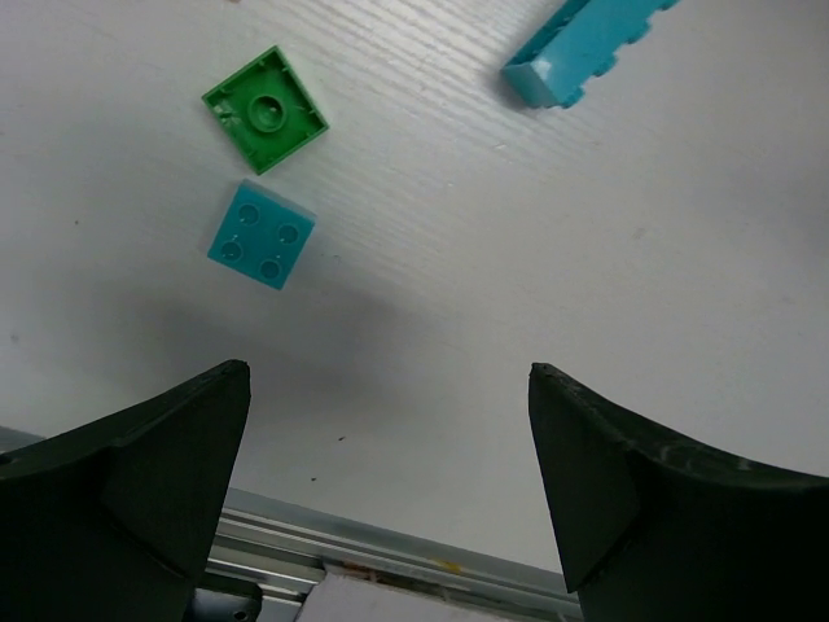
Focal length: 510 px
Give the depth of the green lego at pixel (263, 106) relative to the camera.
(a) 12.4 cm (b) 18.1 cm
b
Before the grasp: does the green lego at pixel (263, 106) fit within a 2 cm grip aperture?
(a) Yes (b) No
b
